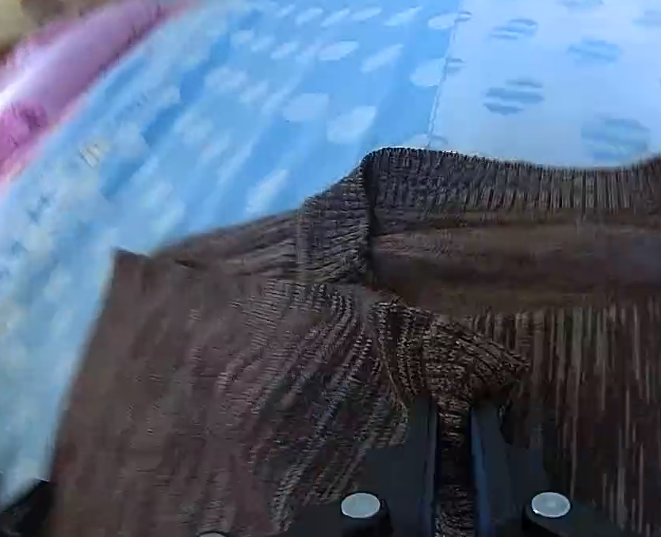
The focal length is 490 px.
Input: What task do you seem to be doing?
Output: I seem to be handling a knitted garment, perhaps to fold it or straighten it out.
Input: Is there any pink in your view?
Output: Yes, there is something pink in the upper left corner.
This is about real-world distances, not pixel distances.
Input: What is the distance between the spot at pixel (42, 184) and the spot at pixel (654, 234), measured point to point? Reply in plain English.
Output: 25.1 inches
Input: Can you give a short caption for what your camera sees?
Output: A gripper at the ribbed neckline of a brown knitted garment lying on blue and white patterned fabric.
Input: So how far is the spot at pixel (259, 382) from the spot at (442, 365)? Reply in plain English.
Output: That's roughly 2.8 inches.
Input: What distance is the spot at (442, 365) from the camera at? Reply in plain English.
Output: It's about 4.7 inches away.
